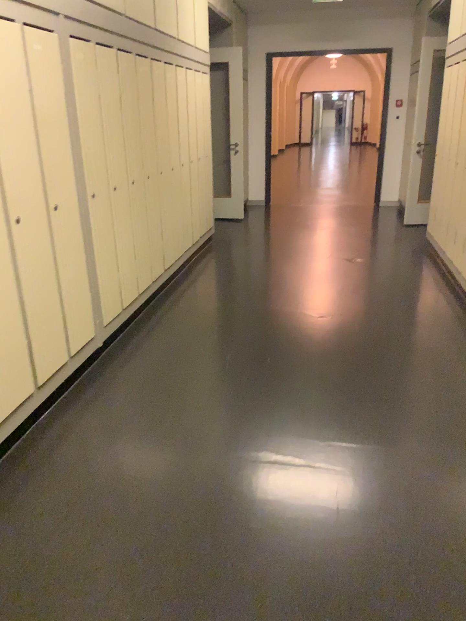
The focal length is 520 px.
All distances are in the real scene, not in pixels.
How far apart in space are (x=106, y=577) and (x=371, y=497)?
99cm

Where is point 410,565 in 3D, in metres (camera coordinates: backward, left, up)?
(-1.67, -0.57, -0.84)

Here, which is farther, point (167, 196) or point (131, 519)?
point (167, 196)

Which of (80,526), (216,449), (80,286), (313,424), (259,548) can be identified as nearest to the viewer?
(259,548)

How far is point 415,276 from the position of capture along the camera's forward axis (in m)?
4.58

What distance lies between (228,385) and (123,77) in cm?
205

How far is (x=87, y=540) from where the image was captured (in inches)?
70.7

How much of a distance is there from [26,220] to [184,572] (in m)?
1.55

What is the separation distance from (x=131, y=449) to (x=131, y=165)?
6.43ft

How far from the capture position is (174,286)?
4.40 metres

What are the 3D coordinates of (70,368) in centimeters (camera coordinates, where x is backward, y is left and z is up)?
(-274, 85, -34)

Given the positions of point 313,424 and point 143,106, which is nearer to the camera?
point 313,424

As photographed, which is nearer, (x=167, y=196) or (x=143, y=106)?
(x=143, y=106)

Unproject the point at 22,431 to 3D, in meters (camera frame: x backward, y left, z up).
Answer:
(-2.37, 0.96, -0.59)

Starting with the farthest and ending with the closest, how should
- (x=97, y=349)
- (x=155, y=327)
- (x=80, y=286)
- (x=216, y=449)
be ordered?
(x=155, y=327), (x=97, y=349), (x=80, y=286), (x=216, y=449)

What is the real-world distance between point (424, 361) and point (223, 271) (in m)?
2.24

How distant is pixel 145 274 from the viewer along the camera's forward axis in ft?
12.6

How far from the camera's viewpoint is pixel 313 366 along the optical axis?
2.99 meters

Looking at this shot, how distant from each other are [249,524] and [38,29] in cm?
226

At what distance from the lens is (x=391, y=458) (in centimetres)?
220

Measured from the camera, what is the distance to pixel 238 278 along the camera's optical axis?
4578mm

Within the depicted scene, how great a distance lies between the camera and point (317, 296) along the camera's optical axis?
4.10 meters

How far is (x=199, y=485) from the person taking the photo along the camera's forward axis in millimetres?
2061
